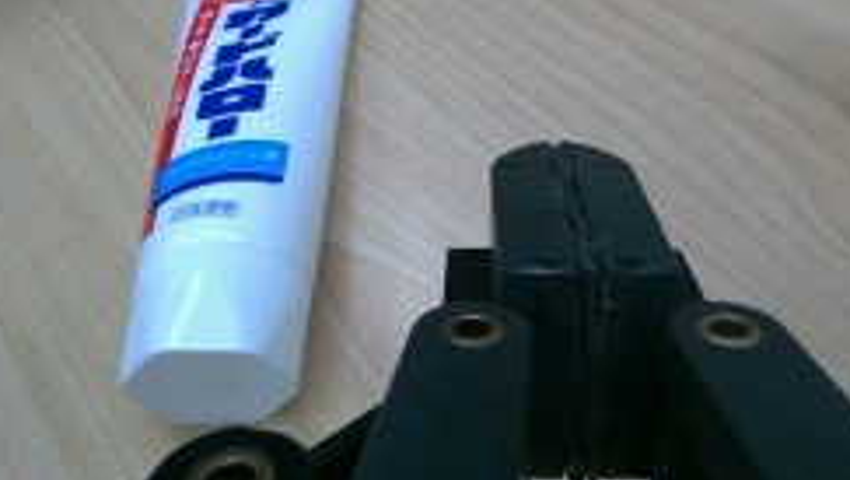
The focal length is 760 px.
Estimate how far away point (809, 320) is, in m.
0.18
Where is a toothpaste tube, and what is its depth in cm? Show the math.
Pixel: (239, 194)
Edge pixels: (154, 178), (323, 204)
Apparent size = √((323 − 154)² + (204 − 178)²) = 171 px
Actual size ≈ 4.4 cm
Depth = focal length × actual size ÷ apparent size = 760 × 4.4 ÷ 171 = 19.6 cm
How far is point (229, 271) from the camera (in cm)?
17.2
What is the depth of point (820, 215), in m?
0.19
